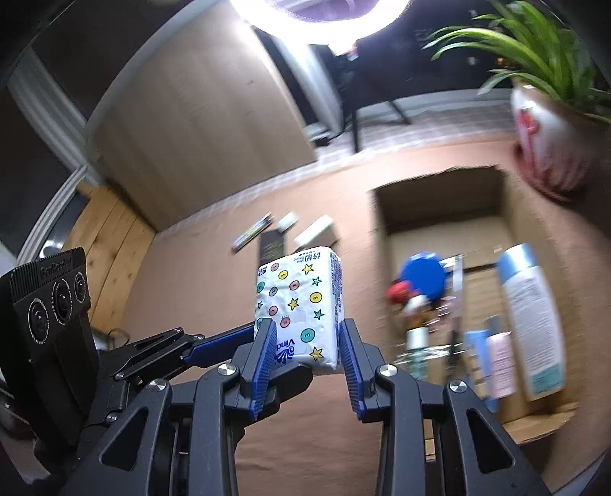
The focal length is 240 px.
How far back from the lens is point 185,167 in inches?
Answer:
19.0
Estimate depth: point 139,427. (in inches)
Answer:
1.9
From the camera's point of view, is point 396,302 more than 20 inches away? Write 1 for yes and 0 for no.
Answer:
0
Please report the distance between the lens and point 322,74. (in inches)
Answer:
15.0
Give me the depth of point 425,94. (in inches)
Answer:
15.7
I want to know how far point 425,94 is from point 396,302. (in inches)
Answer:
20.6
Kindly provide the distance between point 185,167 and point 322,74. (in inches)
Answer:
15.0
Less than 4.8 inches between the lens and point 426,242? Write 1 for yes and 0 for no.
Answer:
0
